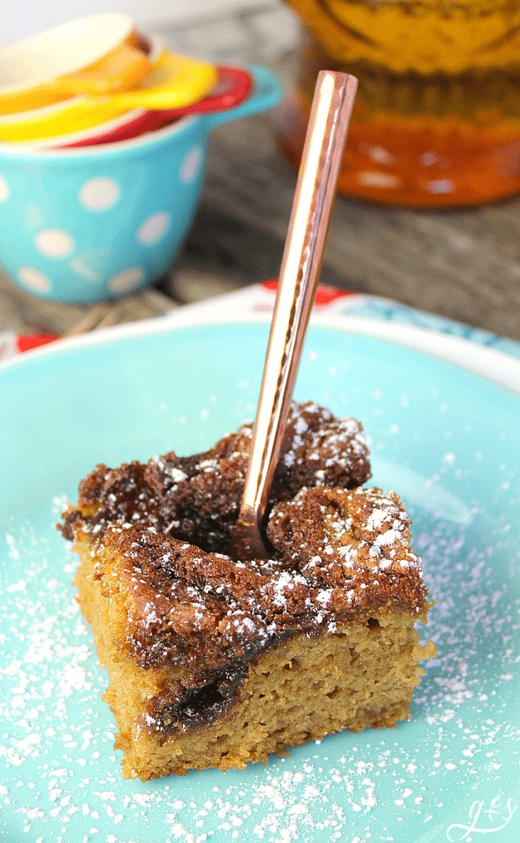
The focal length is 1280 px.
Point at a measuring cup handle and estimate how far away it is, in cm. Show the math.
Pixel: (254, 100)
Endpoints: (208, 128), (277, 80)
Size in the image = √((277 - 208)² + (128 - 80)²) = 84 px
True size ≈ 2.9 cm
Depth = focal length × true size / size in the image = 1280 × 2.9 / 84 = 44.2 cm
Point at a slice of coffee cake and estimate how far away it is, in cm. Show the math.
Pixel: (249, 615)
Endpoints: (97, 647), (411, 551)
Size in the image = √((411 - 97)² + (647 - 551)²) = 328 px
True size ≈ 7.3 cm
Depth = focal length × true size / size in the image = 1280 × 7.3 / 328 = 28.5 cm
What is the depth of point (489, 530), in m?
0.331
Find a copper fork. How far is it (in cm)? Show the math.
Pixel: (295, 296)
Endpoints: (244, 556), (339, 74)
Size in the image = √((339 - 244)² + (556 - 74)²) = 491 px
True size ≈ 10.9 cm
Depth = focal length × true size / size in the image = 1280 × 10.9 / 491 = 28.4 cm
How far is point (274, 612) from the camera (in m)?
0.272
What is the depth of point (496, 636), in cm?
30.6
